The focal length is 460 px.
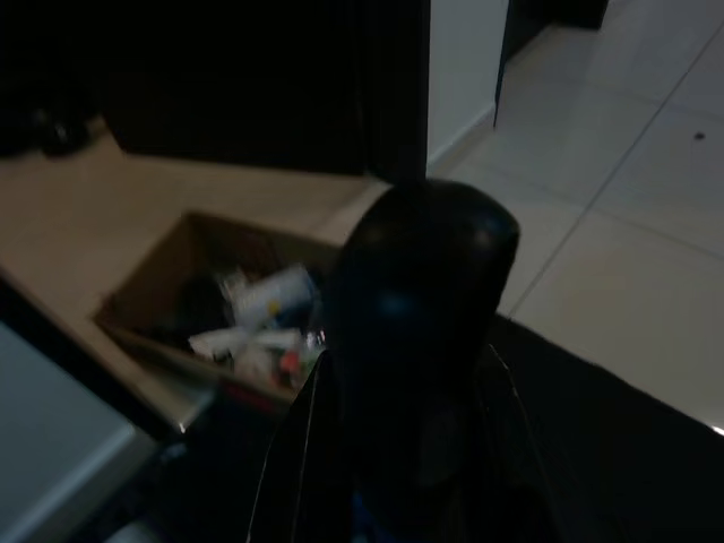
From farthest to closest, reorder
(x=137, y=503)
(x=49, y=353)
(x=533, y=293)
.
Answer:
(x=533, y=293) → (x=137, y=503) → (x=49, y=353)

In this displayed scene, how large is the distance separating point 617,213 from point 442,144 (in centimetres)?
42.7

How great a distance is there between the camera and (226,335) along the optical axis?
814mm

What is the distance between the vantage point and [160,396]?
2.818 ft

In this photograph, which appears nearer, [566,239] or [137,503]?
[137,503]

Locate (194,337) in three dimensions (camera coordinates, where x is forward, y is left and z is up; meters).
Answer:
(0.804, 0.289, -0.120)

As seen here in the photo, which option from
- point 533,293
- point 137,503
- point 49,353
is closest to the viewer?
point 49,353

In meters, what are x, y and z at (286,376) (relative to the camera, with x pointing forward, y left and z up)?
(0.782, 0.123, -0.183)

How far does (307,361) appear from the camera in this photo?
0.76m

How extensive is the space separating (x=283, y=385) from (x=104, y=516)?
0.34 metres

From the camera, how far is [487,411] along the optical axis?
6.9cm

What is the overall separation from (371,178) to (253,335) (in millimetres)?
566

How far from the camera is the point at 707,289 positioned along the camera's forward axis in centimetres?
88.0

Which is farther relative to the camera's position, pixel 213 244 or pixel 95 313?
pixel 213 244

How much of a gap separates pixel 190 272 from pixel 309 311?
0.31m

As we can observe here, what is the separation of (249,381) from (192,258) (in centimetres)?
39.5

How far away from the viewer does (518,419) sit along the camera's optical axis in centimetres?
6.8

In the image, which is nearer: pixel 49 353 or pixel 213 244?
pixel 49 353

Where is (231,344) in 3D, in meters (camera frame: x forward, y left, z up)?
(0.812, 0.226, -0.134)

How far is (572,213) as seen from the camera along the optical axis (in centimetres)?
104.3

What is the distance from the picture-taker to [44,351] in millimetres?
556

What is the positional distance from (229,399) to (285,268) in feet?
0.89

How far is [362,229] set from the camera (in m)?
0.07
